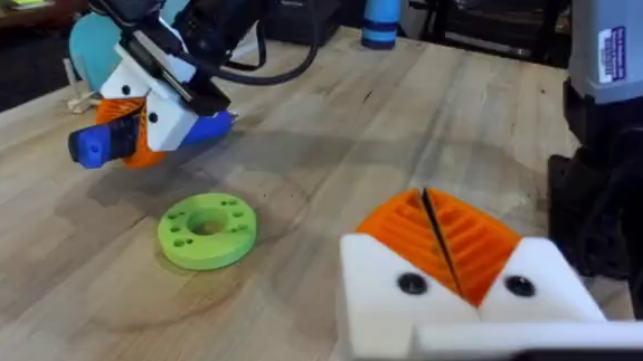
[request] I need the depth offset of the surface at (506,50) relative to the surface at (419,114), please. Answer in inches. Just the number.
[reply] 38.2
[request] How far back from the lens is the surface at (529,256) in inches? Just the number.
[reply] 4.9
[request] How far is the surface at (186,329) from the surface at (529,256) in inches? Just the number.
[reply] 10.8
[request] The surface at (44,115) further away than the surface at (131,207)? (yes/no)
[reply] Yes
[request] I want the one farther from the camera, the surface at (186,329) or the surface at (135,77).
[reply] surface at (135,77)
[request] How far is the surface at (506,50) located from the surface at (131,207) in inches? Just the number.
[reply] 63.1
